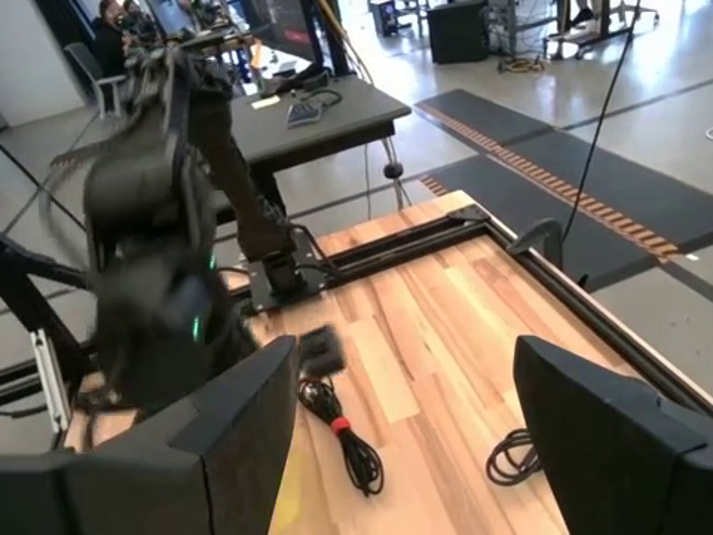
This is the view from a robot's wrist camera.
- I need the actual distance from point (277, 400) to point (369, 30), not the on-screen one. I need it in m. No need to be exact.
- 7.11m
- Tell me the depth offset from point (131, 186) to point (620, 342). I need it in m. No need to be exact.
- 0.27m
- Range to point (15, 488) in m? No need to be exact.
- 0.04m
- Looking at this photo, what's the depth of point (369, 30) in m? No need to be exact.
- 6.46m
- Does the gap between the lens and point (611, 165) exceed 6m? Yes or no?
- No
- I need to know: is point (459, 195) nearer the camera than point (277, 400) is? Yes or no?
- No
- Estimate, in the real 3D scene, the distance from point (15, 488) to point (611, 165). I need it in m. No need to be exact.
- 3.11m
